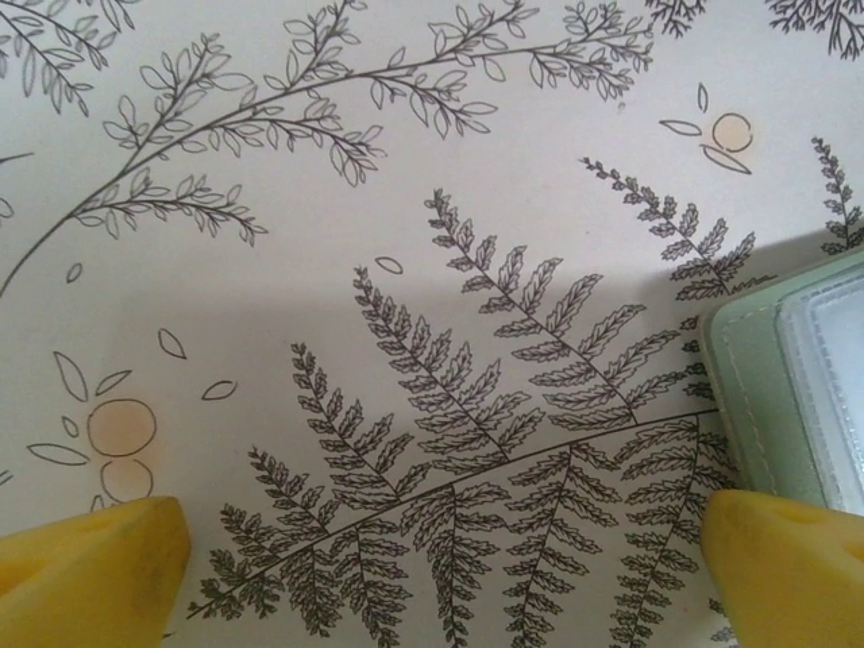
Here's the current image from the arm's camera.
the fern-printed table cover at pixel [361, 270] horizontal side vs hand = left
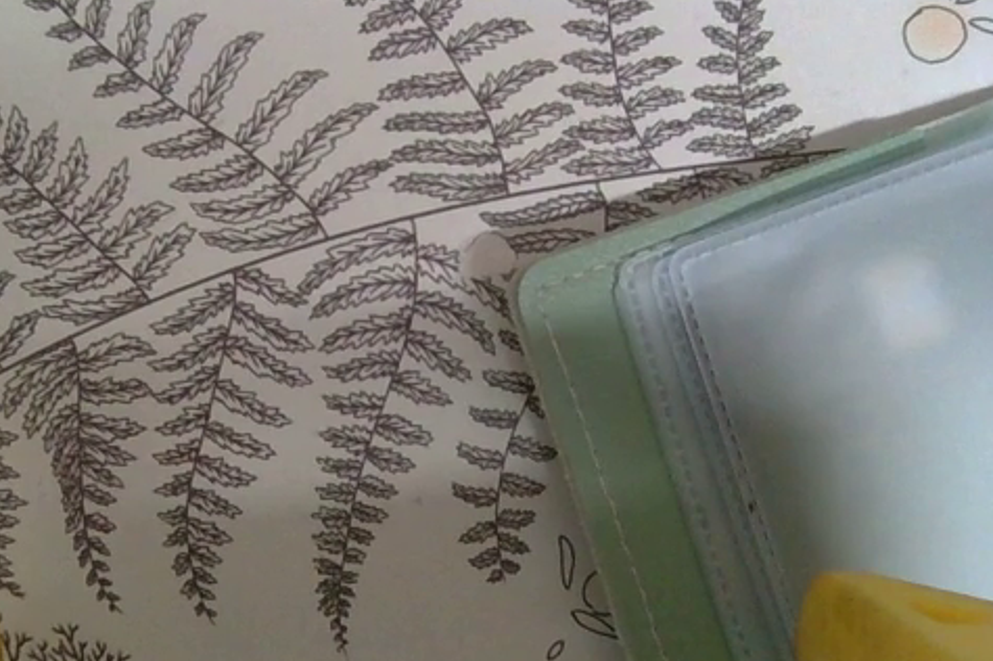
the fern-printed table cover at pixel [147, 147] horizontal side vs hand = left
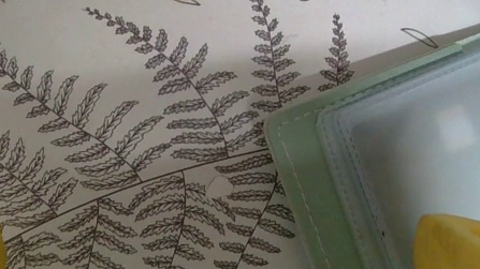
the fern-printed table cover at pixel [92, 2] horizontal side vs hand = left
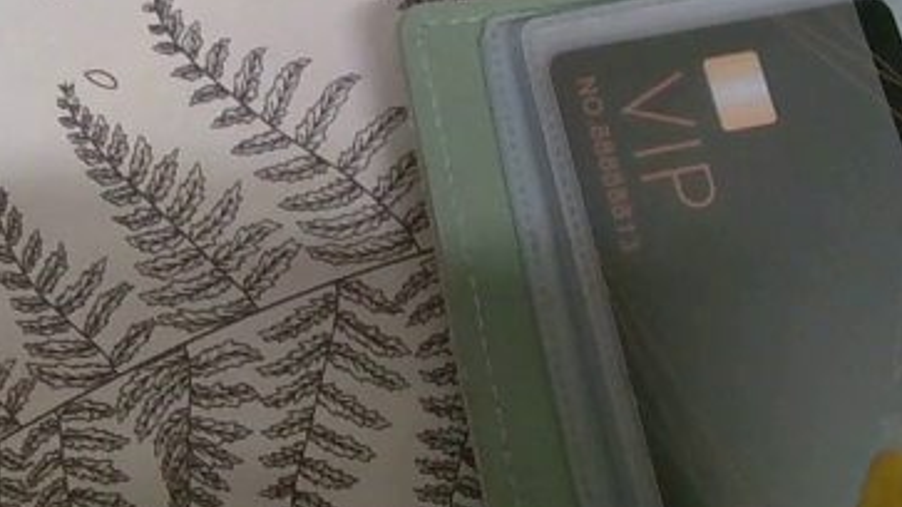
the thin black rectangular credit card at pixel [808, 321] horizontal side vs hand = right
